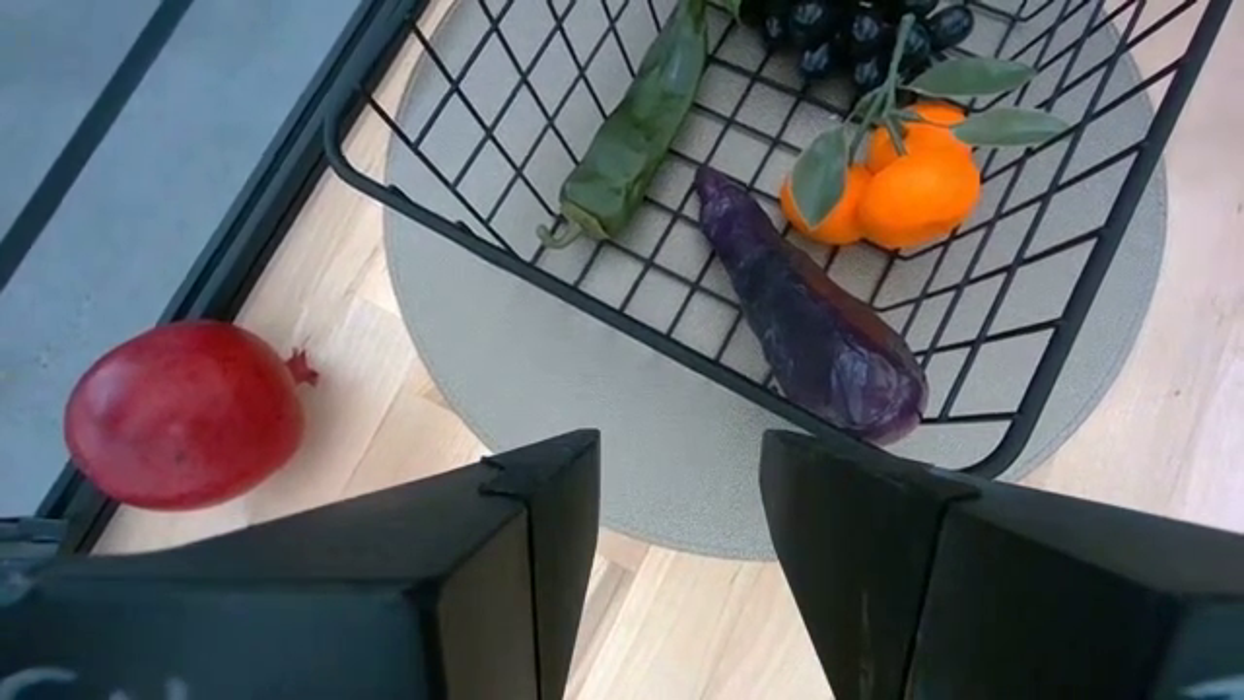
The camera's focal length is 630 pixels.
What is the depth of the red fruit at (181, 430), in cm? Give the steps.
Real span ≈ 7.6 cm
Edge pixels: (162, 509), (209, 321)
Apparent span = √((209 − 162)² + (509 − 321)²) = 194 px
Distance = focal length × real span ÷ apparent span = 630 × 7.6 ÷ 194 = 24.7 cm
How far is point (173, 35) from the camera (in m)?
1.42
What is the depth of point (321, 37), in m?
1.38
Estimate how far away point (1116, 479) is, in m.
0.27
